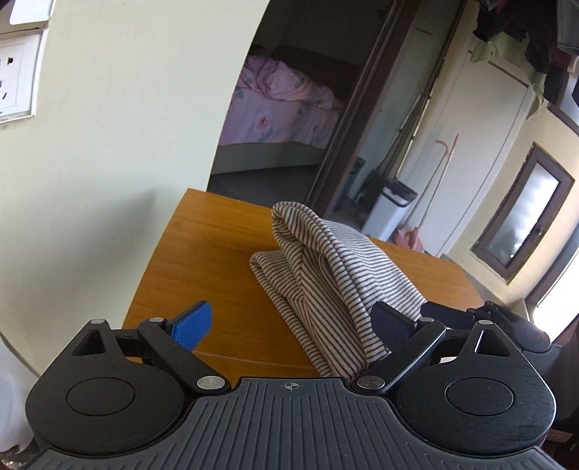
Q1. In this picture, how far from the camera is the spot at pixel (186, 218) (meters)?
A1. 0.323 m

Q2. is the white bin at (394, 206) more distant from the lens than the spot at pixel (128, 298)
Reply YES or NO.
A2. YES

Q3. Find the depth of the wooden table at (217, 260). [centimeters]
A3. 28.4 cm

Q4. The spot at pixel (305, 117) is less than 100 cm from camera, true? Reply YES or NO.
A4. NO

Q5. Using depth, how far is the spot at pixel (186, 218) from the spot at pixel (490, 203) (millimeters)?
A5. 1959 mm

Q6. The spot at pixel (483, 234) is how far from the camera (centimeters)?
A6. 161.4 cm

